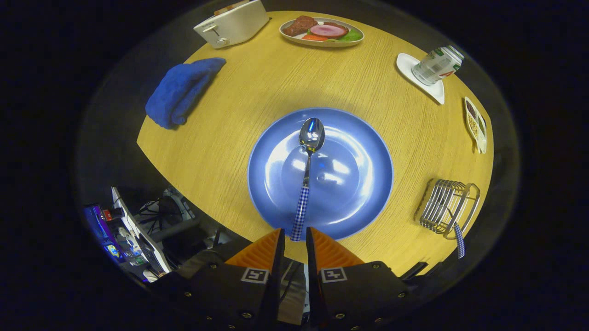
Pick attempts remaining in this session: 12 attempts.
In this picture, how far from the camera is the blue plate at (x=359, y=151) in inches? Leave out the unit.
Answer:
8.1
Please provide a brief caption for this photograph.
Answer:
Gripper facing a spoon on a blue plate
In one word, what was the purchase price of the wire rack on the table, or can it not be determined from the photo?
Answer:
Unknown
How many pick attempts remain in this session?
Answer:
12 attempts
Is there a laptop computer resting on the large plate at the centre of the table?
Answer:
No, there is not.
